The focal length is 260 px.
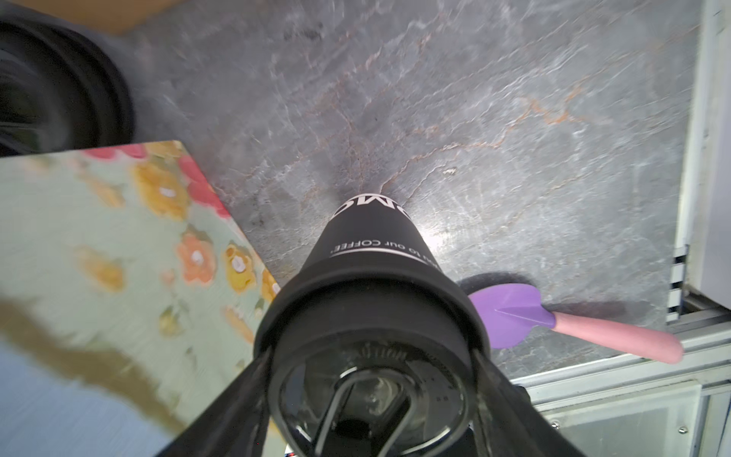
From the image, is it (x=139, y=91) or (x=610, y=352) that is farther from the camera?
(x=610, y=352)

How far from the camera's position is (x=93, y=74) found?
0.560ft

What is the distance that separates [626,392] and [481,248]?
0.849ft

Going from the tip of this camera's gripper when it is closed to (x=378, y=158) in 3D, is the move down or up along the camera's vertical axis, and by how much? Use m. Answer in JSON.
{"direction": "up", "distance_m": 0.097}

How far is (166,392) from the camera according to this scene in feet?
0.408

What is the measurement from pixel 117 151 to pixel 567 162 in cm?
31.5

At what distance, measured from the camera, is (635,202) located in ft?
0.721

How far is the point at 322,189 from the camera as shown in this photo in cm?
21.7

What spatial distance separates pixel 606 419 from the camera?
12.03 inches

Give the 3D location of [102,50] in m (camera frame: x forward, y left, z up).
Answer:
(0.184, 0.192, 0.114)

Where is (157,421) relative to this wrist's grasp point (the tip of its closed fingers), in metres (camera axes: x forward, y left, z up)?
(0.022, 0.095, -0.035)

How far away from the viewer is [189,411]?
5.14 inches

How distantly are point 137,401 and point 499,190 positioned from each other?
0.255 metres

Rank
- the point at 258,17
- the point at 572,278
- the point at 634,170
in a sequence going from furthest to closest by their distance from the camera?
the point at 572,278, the point at 634,170, the point at 258,17

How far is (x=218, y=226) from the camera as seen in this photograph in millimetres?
207

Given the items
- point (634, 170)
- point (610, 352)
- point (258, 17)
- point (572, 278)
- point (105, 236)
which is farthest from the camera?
point (610, 352)

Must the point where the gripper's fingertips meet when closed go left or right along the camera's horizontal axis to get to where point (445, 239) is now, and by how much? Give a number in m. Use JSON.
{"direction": "right", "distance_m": 0.069}

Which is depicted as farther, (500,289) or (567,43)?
(500,289)

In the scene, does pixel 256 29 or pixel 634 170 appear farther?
pixel 634 170

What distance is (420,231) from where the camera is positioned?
0.749 feet

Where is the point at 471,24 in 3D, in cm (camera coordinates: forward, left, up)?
(17.8, -7.1, 12.7)

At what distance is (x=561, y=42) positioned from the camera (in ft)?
0.595

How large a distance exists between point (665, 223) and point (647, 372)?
0.174m

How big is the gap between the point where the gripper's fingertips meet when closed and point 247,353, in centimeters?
13.0

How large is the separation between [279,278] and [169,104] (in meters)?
0.158

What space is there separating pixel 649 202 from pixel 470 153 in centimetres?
16.5

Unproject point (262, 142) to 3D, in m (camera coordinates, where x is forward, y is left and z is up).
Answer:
(0.204, 0.086, 0.058)
